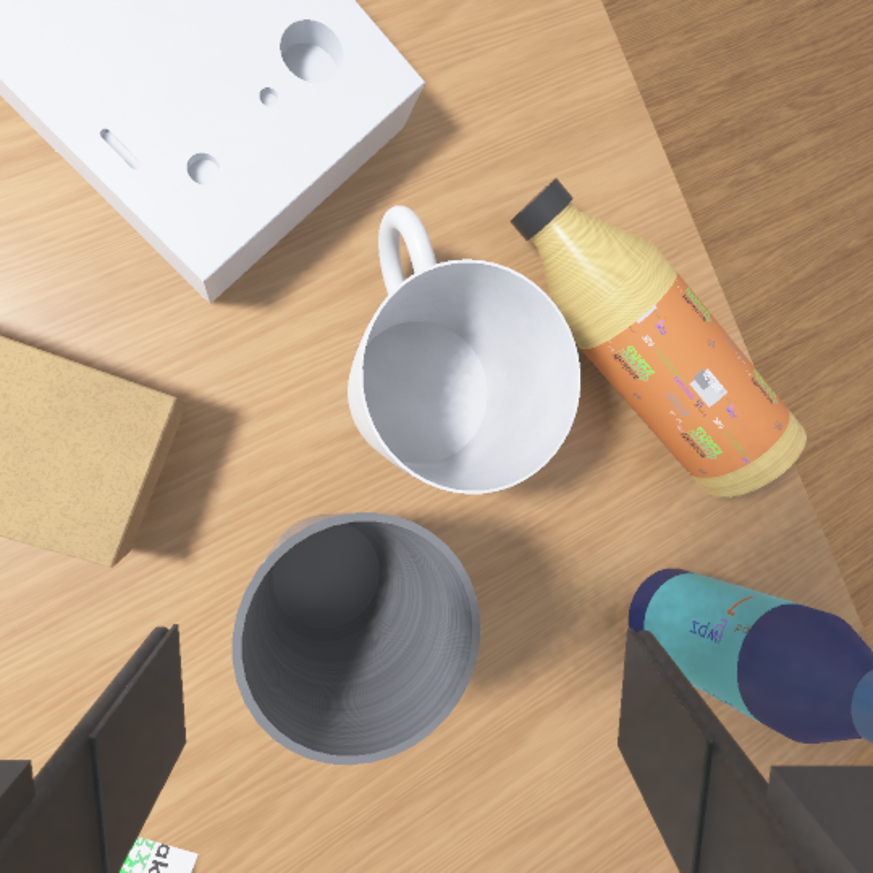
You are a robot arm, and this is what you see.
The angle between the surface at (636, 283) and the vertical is 79°.
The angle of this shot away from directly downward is 17°.
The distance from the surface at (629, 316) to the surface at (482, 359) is 0.076 m.
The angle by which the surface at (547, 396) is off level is 85°.
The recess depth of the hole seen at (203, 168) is 0.006 m.
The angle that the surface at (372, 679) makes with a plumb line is 7°.
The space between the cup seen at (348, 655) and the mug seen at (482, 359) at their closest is 0.018 m.
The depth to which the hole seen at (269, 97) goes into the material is 0.005 m.
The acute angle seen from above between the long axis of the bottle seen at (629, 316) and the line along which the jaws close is 44°.
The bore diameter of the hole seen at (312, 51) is 0.028 m.
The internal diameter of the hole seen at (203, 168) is 0.014 m.
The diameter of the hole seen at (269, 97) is 0.008 m.
